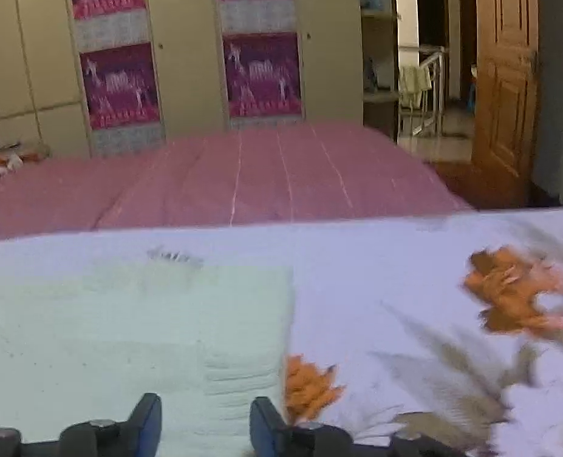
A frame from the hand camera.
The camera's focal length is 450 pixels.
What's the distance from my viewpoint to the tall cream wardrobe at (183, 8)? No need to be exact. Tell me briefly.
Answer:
Close to 2.0 meters.
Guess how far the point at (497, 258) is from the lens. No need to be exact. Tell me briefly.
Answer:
Depth: 0.3 meters.
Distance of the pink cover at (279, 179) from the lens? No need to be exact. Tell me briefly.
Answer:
1.3 meters.
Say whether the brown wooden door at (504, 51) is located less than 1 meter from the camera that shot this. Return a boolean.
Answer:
false
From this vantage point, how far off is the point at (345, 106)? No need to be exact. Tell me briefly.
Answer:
Maybe 2.4 meters.
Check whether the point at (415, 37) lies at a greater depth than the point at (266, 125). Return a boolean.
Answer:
true
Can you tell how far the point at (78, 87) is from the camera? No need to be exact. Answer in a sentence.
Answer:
That's 2.1 meters.
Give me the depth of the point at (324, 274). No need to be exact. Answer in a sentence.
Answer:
The camera is 0.3 meters from the point at (324, 274).
